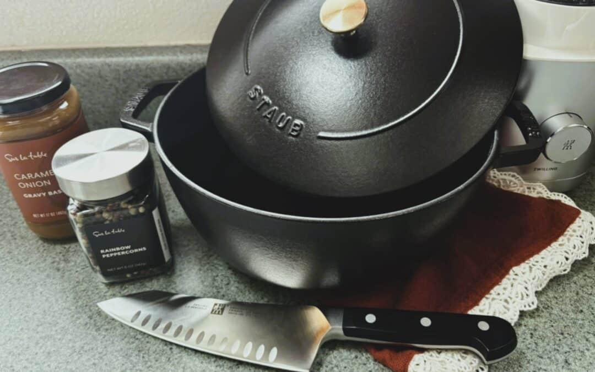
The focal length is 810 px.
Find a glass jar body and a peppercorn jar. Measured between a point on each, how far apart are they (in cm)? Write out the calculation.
Glass jar body: at (125, 235), depth ≈ 59.8 cm
Peppercorn jar: at (116, 204), depth ≈ 58.6 cm
Gap across the image ≈ 2.3 cm
Depth gap = 59.8 - 58.6 = 1.2 cm
Straight-line distance = √(gap across the image² + depth gap²) = √(2.3² + 1.2²) = 2.6 cm
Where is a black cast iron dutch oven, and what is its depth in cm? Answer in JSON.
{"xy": [288, 215], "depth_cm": 55.6}
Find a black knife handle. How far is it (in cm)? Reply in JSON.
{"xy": [433, 331], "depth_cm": 55.4}
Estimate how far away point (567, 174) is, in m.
0.657
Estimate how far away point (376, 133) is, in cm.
51.1
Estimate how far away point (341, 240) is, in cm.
51.8
